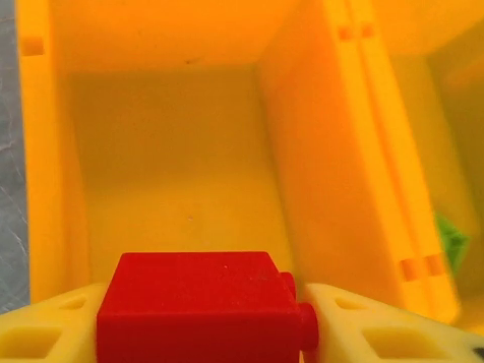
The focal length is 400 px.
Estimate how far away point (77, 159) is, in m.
0.19
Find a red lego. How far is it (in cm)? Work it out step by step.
Location: (194, 324)
Edges: (97, 325), (316, 325)
Size in pixels = 316 − 97 = 219 px
True size ≈ 4.0 cm
Depth = focal length × true size ÷ size in pixels = 400 × 4.0 ÷ 219 = 7.3 cm
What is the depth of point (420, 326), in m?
0.07
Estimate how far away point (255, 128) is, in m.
0.22
